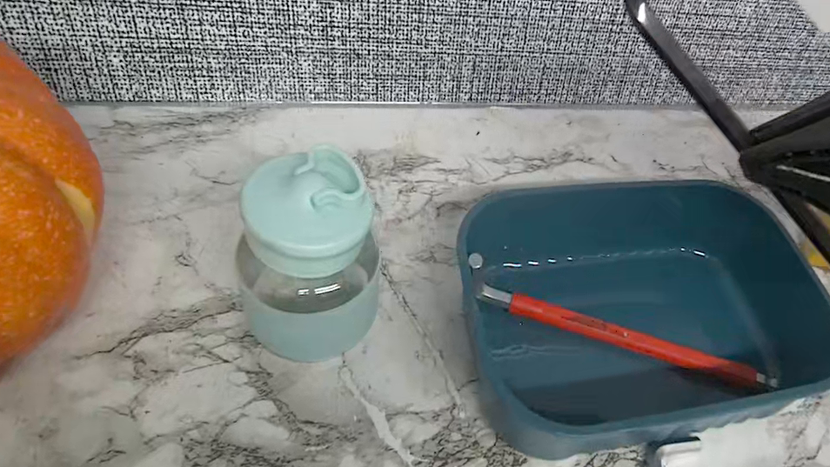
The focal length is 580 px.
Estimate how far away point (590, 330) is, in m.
0.39
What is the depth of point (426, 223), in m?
0.44
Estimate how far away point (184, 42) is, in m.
0.47
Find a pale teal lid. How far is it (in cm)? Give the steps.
Position in the image: (304, 192)
Edge pixels: (246, 232), (369, 197)
Size in pixels = sqrt((369 - 246)^2 + (232 - 197)^2) = 128 px
Physical size: about 6.2 cm
Depth = focal length * physical size / size in pixels = 580 * 6.2 / 128 = 28.1 cm
